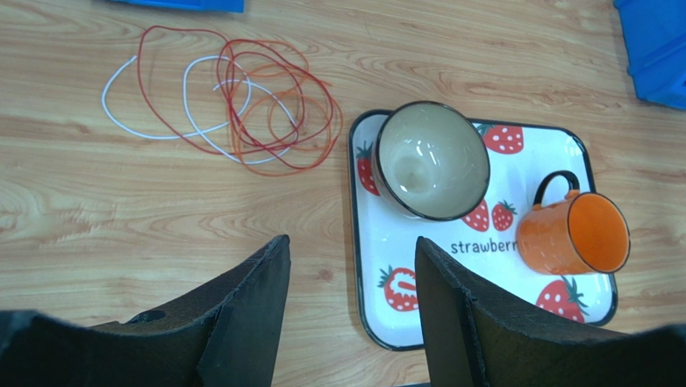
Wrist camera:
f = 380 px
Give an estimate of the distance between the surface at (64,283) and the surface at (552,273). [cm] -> 50.3
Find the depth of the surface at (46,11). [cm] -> 38.4
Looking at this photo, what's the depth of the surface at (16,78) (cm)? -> 36.1
